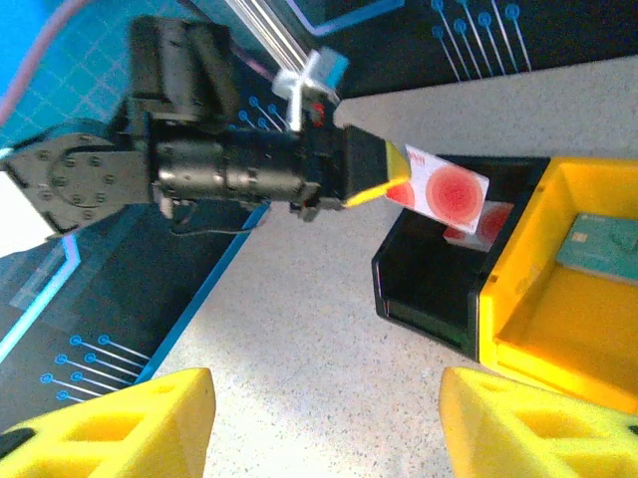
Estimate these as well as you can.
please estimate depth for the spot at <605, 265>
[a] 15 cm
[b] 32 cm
[b] 32 cm
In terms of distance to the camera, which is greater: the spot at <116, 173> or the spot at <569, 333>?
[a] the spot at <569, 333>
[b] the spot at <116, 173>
[a] the spot at <569, 333>
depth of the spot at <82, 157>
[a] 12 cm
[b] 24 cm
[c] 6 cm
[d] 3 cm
[b] 24 cm
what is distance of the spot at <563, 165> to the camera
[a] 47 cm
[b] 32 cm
[b] 32 cm
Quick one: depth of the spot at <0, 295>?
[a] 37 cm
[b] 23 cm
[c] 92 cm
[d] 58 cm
[d] 58 cm
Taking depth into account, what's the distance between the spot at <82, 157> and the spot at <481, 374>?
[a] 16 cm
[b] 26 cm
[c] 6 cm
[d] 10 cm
[b] 26 cm
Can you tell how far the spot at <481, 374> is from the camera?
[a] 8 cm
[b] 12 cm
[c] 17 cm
[a] 8 cm
